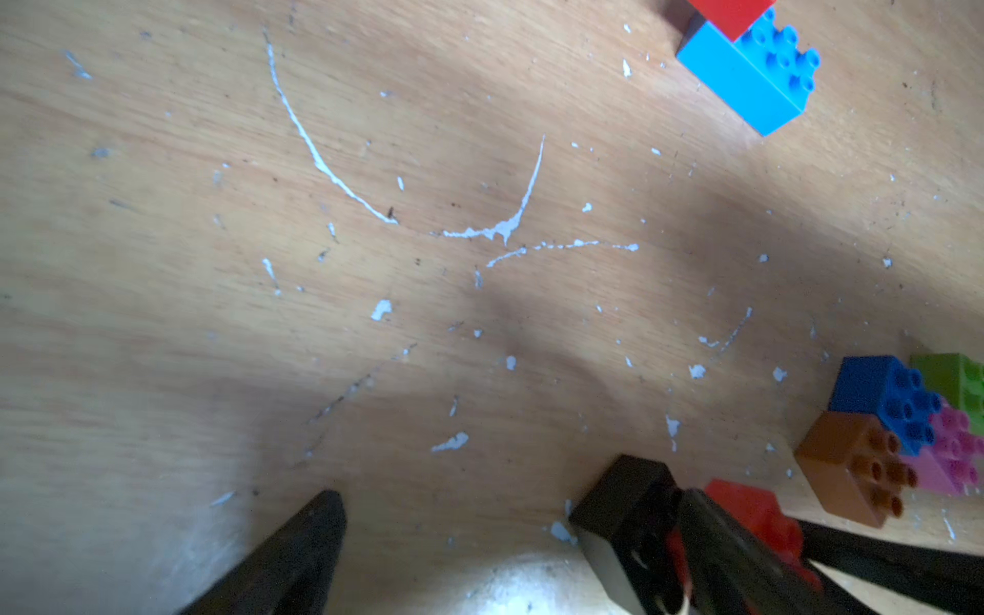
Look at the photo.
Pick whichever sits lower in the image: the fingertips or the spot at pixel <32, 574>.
the spot at pixel <32, 574>
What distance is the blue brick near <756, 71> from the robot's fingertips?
20.6 centimeters
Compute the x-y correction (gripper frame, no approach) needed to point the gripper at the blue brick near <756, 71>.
right: 11.9 centimeters, up: 10.9 centimeters
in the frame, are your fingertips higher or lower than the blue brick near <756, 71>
lower
